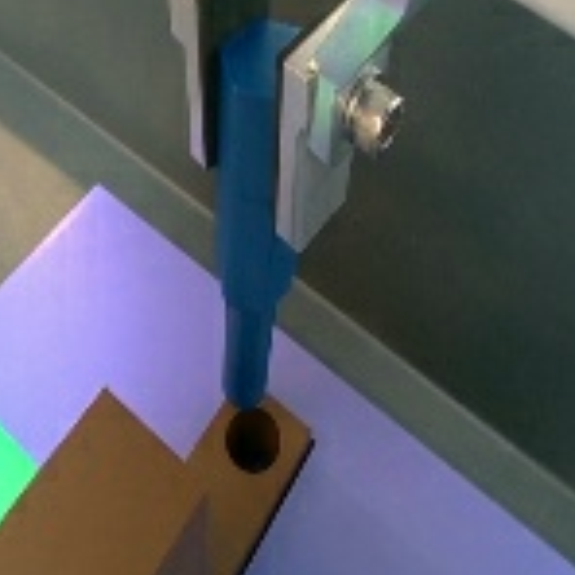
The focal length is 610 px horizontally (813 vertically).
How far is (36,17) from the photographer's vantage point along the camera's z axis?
361 millimetres

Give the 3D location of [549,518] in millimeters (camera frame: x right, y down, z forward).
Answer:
(116, 77, 279)

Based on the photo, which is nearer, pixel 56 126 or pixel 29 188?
pixel 29 188

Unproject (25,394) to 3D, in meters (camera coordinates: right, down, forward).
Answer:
(-0.097, 0.030, 0.217)

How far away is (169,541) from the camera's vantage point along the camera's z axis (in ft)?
0.393

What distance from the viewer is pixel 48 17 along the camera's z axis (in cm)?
35.5

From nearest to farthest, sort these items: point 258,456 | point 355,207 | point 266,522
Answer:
1. point 266,522
2. point 258,456
3. point 355,207

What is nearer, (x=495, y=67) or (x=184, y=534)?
(x=184, y=534)

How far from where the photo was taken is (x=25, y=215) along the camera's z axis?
32.4 cm

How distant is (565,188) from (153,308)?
16.6cm

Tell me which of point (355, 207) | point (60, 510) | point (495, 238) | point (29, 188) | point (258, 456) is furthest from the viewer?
point (29, 188)

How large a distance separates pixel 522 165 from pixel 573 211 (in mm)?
23

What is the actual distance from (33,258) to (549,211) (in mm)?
212

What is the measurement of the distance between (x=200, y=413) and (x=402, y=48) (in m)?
0.141

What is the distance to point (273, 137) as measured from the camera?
5.26 inches

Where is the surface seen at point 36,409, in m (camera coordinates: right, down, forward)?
(-0.092, 0.034, 0.215)

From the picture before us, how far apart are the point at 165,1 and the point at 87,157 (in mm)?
87

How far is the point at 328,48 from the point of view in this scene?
0.112 m

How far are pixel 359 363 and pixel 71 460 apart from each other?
0.648ft

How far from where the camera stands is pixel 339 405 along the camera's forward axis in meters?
0.231

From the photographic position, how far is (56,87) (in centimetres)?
37.2

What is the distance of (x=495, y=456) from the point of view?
290 mm

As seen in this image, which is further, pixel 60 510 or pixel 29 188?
pixel 29 188
